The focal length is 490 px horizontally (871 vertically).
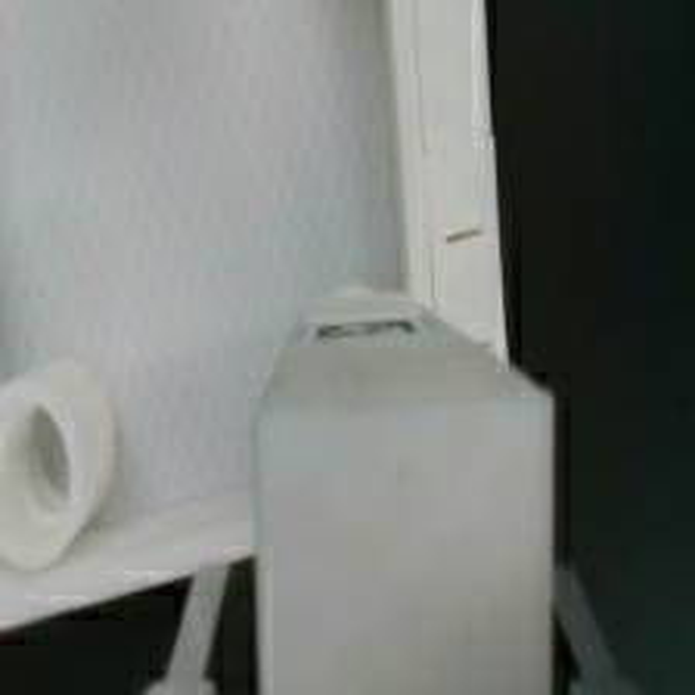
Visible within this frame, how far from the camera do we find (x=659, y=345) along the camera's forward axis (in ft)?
0.582

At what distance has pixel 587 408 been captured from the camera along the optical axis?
0.586 ft

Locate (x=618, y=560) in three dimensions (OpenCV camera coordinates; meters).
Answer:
(0.099, 0.046, 0.184)

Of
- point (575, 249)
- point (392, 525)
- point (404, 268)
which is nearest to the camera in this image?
point (392, 525)

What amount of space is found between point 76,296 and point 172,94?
0.052m

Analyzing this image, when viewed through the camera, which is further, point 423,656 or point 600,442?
point 600,442

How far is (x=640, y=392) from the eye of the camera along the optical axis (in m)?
0.179

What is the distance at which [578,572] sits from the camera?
184 millimetres

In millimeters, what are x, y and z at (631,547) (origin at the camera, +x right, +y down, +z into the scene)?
(104, 43, 183)

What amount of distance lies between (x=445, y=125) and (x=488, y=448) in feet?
0.293

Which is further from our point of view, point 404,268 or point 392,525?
point 404,268

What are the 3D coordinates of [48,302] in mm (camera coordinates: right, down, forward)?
(-105, -8, 170)

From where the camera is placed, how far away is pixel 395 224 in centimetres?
16.9

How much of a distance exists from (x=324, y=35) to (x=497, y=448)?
0.123 meters

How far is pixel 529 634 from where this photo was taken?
68 millimetres

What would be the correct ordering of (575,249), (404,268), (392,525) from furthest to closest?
1. (575,249)
2. (404,268)
3. (392,525)

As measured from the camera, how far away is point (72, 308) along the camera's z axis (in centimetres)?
17.1

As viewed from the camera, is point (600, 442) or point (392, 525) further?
point (600, 442)

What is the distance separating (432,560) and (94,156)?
15.1 centimetres

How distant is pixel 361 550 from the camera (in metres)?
0.065

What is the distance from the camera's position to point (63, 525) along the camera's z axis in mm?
151

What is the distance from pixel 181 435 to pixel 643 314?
167 millimetres

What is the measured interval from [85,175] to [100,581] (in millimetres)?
76
